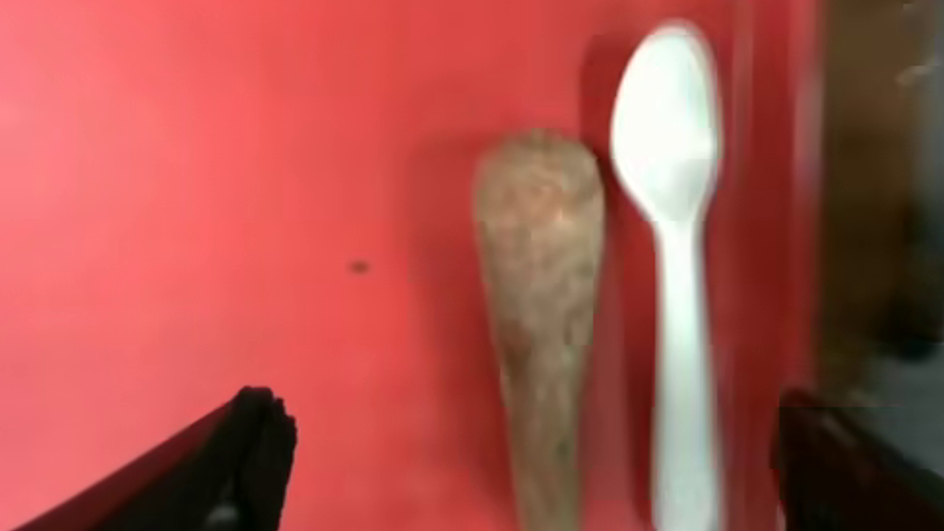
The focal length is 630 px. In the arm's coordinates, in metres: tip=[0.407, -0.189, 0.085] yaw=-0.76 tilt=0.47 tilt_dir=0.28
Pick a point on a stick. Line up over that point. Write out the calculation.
Stick: pixel (541, 297)
Where the gripper would land: (451, 300)
Offset right in the picture ≈ 0.020 m
Offset up in the picture ≈ 0.005 m
Picture right, in the arm's axes = (cos(yaw), sin(yaw)) = (cos(-0.76), sin(-0.76)) = (0.725, -0.689)
Picture up, in the arm's axes = (-sin(yaw), cos(yaw)) = (0.689, 0.725)
Move = offset right × picture right + offset up × picture up = 0.020 × (0.725, -0.689) + 0.005 × (0.689, 0.725) = (0.018, -0.010) m
Target = tip + move = (0.407, -0.189) + (0.018, -0.010) = (0.425, -0.199) m
Length of the move = √(0.018² + (-0.010)²) = 0.021 m
Lined up already (within 0.02 m)? 0.021 ≥ 0.02, so no
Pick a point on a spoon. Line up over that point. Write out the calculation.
Spoon: pixel (677, 237)
Where the gripper would land: (451, 300)
Offset right in the picture ≈ 0.066 m
Offset up in the picture ≈ 0.018 m
Picture right, in the arm's axes = (cos(yaw), sin(yaw)) = (cos(-0.76), sin(-0.76)) = (0.725, -0.689)
Picture up, in the arm's axes = (-sin(yaw), cos(yaw)) = (0.689, 0.725)
Move = offset right × picture right + offset up × picture up = 0.066 × (0.725, -0.689) + 0.018 × (0.689, 0.725) = (0.060, -0.032) m
Target = tip + move = (0.407, -0.189) + (0.060, -0.032) = (0.467, -0.221) m
Length of the move = √(0.060² + (-0.032)²) = 0.068 m
Lined up already (within 0.02 m)? 0.068 ≥ 0.02, so no
